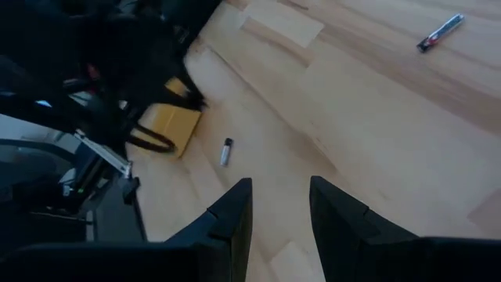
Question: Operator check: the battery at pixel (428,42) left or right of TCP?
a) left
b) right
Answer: b)

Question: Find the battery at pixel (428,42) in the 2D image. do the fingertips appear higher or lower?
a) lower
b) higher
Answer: a)

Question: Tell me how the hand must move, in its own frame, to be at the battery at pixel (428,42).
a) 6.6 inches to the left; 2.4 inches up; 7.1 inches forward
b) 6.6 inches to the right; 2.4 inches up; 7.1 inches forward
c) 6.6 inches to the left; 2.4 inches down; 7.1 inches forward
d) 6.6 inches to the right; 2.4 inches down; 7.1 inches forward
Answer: b)

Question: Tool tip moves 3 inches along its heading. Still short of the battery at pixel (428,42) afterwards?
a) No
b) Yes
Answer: b)

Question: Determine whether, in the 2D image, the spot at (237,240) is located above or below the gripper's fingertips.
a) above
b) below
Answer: b)

